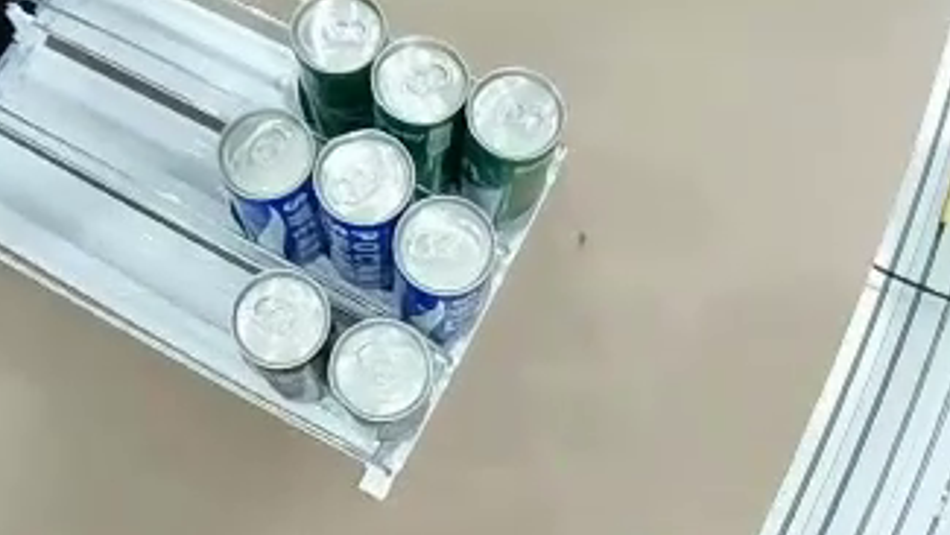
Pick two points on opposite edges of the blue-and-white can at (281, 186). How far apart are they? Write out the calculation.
Actual size ≈ 4.2 cm
Opposite edges: (228, 192), (310, 184)
Size in the image = √((310 - 228)² + (192 - 184)²) = 82 px
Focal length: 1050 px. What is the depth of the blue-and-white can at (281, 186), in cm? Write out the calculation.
Depth = focal length × actual size / size in the image = 1050 × 4.2 / 82 = 53.8 cm
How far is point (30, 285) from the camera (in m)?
0.675
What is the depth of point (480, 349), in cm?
64.7
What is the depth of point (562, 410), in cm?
63.3
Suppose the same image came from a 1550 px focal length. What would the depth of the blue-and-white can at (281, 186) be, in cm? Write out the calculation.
Depth = focal length × actual size / size in the image = 1550 × 4.2 / 82 = 79.4 cm
